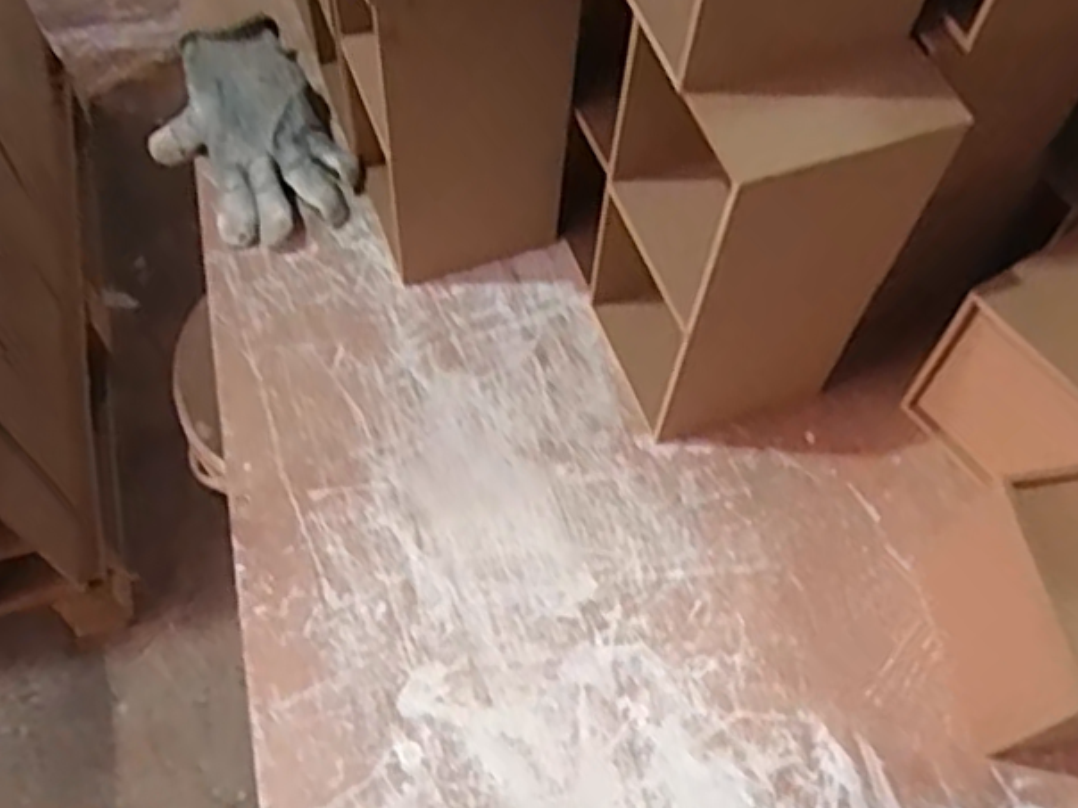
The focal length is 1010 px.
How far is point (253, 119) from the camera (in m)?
0.687
